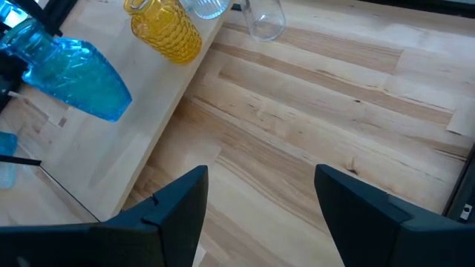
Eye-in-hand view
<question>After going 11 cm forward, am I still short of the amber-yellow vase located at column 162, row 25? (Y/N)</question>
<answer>Y.</answer>
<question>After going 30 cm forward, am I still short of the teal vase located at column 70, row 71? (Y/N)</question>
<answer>N.</answer>
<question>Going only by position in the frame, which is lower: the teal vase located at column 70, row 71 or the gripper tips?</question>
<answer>In the frame, the gripper tips appear lower than the teal vase located at column 70, row 71.</answer>
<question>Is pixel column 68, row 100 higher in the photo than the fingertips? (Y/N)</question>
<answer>Y.</answer>
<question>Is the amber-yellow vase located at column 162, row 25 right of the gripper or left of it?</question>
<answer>The answer is left.</answer>
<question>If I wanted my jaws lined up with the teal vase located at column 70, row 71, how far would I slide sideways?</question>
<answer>194 mm to the left, more or less.</answer>
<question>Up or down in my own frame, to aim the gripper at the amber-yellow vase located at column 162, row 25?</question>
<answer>It's up in the gripper's frame.</answer>
